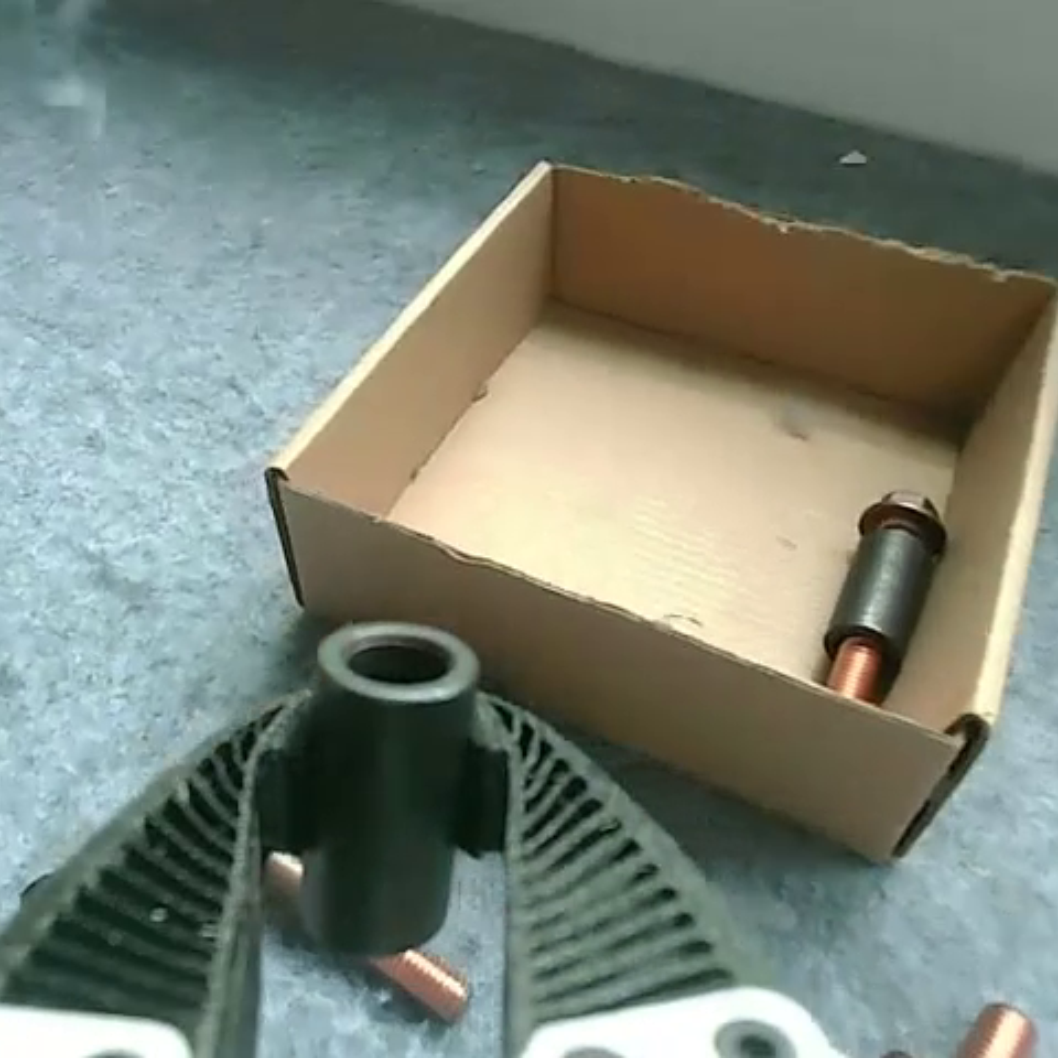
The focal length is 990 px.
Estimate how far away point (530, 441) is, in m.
0.29
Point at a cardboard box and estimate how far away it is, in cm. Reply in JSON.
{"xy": [611, 450], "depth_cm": 29.1}
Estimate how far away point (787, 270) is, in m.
0.29
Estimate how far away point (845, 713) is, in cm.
17.9
